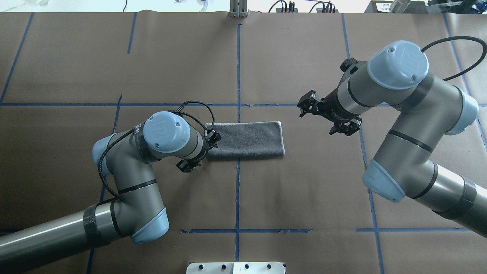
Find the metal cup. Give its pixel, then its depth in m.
(397, 6), 1.069 m
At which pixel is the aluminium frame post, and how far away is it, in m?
(238, 8), 0.992 m
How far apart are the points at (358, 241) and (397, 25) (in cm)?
81.9
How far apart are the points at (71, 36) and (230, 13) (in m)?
0.595
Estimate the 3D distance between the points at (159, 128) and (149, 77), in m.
0.519
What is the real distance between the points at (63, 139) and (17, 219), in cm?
25.4
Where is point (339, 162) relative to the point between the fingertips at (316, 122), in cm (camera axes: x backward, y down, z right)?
-11.9, 11.8, 10.4
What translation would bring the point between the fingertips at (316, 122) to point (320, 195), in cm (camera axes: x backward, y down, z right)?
-8.4, 21.3, 3.6
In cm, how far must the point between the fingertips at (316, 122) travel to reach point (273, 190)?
24.2
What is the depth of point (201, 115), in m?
0.881
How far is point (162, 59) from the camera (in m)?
0.959
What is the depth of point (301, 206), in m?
0.785
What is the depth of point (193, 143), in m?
0.564
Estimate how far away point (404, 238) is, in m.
0.757
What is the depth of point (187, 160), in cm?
70.7
